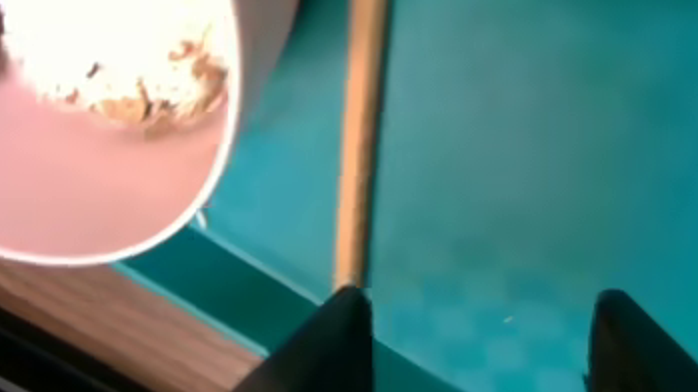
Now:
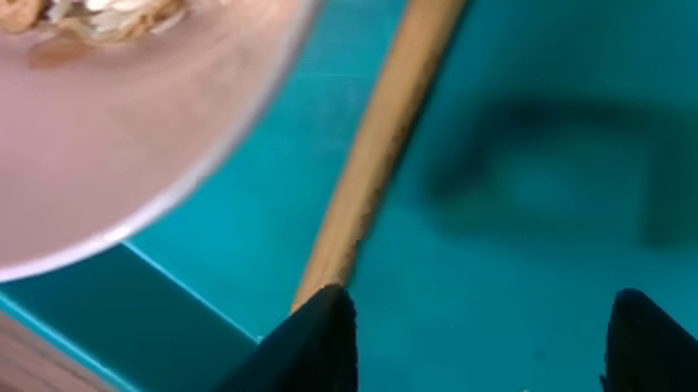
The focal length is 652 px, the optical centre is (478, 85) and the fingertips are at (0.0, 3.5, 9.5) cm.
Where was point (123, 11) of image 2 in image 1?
[188, 101]
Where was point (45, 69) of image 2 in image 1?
[154, 141]
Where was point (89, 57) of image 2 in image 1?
[177, 130]
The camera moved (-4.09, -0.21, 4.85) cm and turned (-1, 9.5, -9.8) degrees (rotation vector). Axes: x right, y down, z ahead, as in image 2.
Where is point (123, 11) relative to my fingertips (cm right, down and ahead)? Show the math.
In image 1: (188, 101)
Lens distortion: small
With the camera's turn undone = (188, 101) rotated by (1, -9.5, 9.8) degrees = (50, 26)
Disparity in x = 50 - 123 = -73 px
Pixels from centre = 50 - 478 = -428 px
Depth = (focal length * move right - pixels from centre * move ahead) / disparity = (652 * (-4.09) - (-428) * 4.85) / (-73) = (-2666.68 - (-2075.8)) / (-73) = -590.88 / (-73) = 8.1 cm
Right of the camera = (x - centre x) * depth / focal length = (123 - 478) * 8.1 / 652 = -4.4 cm
Down from the camera = (y - centre y) * depth / focal length = (11 - 85) * 8.1 / 652 = -0.9 cm
From the fingertips = (right, down, depth) - fingertips = (-4.4, -0.9, 8.1) - (0.0, 3.5, 9.5) = (-4.4, -4.4, -1.4) cm
Between the fingers? no
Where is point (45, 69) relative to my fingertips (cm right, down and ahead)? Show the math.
In image 1: (154, 141)
Lens distortion: small
With the camera's turn undone = (154, 141) rotated by (1, -9.5, 9.8) degrees = (2, 63)
Disparity in x = 2 - 45 = -43 px
Pixels from centre = 2 - 478 = -476 px
Depth = (focal length * move right - pixels from centre * move ahead) / disparity = (652 * (-4.09) - (-476) * 4.85) / (-43) = (-2666.68 - (-2308.6)) / (-43) = -358.08 / (-43) = 8.3 cm
Right of the camera = (x - centre x) * depth / focal length = (45 - 478) * 8.3 / 652 = -5.5 cm
Down from the camera = (y - centre y) * depth / focal length = (69 - 85) * 8.3 / 652 = -0.2 cm
From the fingertips = (right, down, depth) - fingertips = (-5.5, -0.2, 8.3) - (0.0, 3.5, 9.5) = (-5.5, -3.7, -1.2) cm
Between the fingers? no
